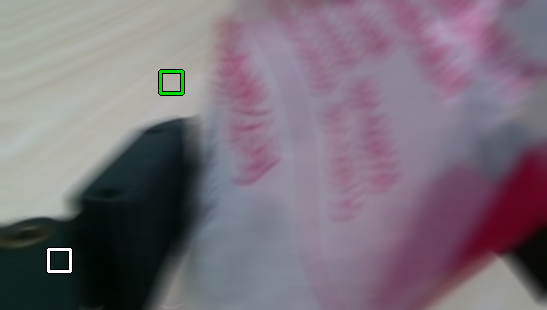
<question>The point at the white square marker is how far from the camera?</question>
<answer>68 mm.</answer>
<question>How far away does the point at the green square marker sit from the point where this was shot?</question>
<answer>213 mm.</answer>
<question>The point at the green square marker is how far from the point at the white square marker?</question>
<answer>155 mm.</answer>
